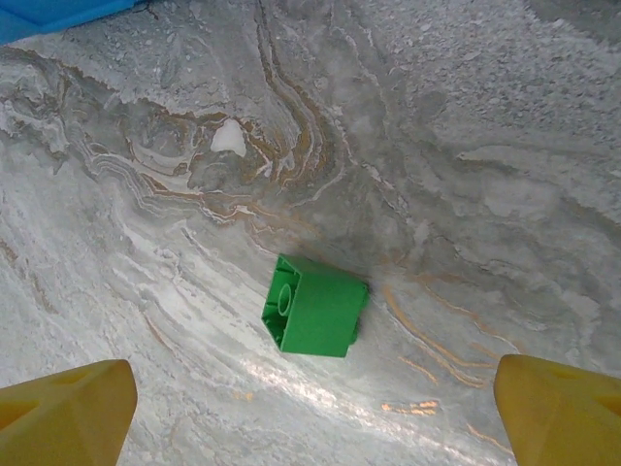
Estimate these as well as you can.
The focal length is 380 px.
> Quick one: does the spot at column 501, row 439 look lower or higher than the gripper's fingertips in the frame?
lower
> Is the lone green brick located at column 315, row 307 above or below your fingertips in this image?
above
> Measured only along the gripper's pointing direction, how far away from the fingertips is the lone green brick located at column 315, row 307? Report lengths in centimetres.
4.8
